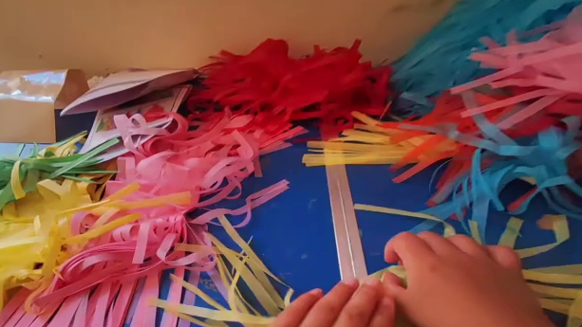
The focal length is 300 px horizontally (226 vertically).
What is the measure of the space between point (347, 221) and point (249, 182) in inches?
4.89

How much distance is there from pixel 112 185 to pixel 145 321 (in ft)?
0.705

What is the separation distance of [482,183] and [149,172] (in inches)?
13.02

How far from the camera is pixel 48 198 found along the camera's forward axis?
0.307 metres

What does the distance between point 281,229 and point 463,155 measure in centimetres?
21.3

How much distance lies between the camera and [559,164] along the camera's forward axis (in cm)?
32.1

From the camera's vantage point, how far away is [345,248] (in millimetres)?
285

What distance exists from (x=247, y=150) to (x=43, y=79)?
37.4cm

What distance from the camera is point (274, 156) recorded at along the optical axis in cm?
40.4

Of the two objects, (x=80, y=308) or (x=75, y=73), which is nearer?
(x=80, y=308)

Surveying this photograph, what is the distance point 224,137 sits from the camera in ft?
1.294

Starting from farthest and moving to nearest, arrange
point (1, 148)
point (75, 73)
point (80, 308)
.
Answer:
point (75, 73) → point (1, 148) → point (80, 308)

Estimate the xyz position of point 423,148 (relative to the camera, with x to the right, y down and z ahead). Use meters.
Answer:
(0.137, -0.017, 0.373)

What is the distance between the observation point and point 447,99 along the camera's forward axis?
16.86 inches

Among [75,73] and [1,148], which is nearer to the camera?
[1,148]

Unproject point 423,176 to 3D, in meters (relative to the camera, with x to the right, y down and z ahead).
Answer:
(0.140, 0.023, 0.367)

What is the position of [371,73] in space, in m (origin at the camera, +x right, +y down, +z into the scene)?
(0.100, -0.153, 0.477)

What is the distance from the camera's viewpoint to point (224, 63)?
1.943 ft

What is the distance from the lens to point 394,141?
0.375 m

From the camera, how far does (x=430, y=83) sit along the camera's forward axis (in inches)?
18.25

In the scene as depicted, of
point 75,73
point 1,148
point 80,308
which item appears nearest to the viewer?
point 80,308

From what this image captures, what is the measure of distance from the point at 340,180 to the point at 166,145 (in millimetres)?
219
